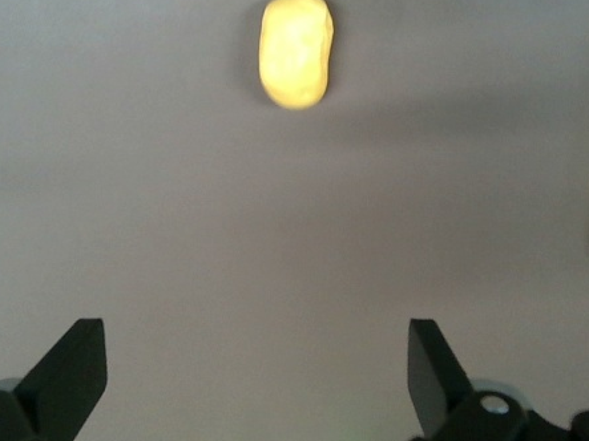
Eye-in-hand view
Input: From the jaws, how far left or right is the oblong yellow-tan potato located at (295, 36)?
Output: right 1.4 cm
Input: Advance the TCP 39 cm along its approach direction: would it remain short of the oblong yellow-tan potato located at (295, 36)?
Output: no
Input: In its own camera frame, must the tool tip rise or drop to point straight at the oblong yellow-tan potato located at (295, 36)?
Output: up
